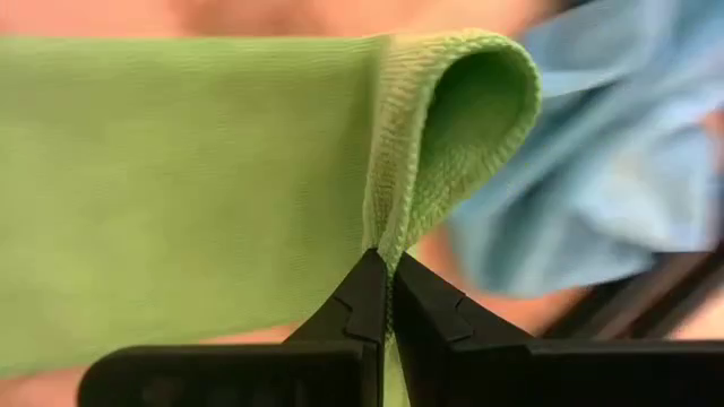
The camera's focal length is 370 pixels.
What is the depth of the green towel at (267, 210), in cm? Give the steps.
Physical size: about 14.8 cm
Endpoints: (265, 40), (270, 325)
Apparent size = sqrt((270 - 265)^2 + (325 - 40)^2) = 285 px
Depth = focal length * physical size / apparent size = 370 * 14.8 / 285 = 19.2 cm
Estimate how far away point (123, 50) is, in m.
0.155
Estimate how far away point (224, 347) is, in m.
0.035
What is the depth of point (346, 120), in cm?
18.5
